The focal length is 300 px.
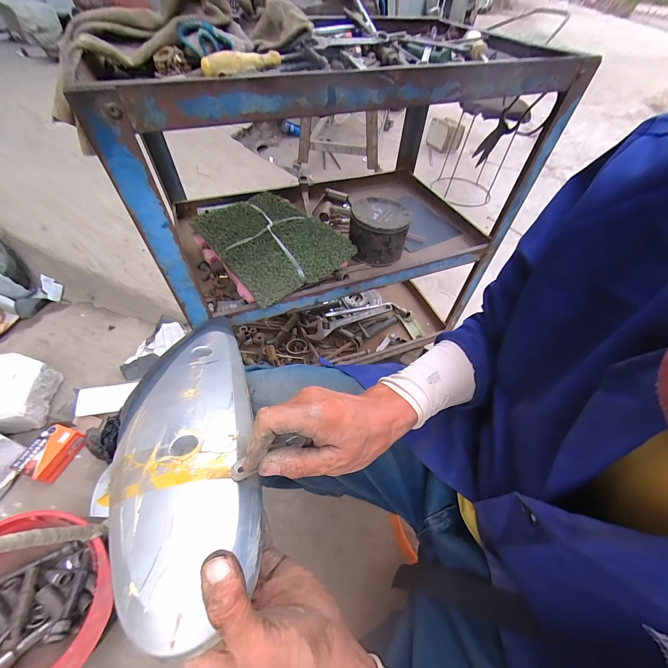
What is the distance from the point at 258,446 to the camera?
0.232 m

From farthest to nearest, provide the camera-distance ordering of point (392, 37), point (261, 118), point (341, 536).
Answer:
point (341, 536) > point (392, 37) > point (261, 118)

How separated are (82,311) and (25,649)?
2.943 ft

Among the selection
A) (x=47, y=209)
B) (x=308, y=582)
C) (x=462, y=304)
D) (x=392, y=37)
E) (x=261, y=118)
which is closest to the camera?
(x=308, y=582)

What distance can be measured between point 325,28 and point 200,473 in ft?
2.497

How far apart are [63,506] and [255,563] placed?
74.6 centimetres

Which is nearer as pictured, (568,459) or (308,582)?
(568,459)

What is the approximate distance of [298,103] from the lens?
0.313 meters

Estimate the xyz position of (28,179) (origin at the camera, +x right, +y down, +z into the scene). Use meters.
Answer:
(-1.142, -0.578, 1.105)

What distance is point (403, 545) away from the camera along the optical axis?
0.617 meters

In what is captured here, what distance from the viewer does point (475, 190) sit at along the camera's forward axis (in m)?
1.955

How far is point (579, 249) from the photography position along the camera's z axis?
0.227m

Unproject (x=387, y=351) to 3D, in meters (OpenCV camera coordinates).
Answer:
(0.152, 0.051, 0.839)

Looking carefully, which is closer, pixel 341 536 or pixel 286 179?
pixel 341 536

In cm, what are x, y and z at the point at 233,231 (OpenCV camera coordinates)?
(-20.4, -20.7, 59.9)

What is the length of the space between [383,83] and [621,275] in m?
0.310

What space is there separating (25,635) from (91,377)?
57.4 cm

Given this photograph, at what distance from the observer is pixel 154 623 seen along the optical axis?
18.0 centimetres

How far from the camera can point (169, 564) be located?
193 mm

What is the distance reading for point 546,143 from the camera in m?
0.498

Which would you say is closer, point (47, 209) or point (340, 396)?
point (340, 396)

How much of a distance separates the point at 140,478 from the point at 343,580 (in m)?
0.573

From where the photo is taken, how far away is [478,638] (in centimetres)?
29.7
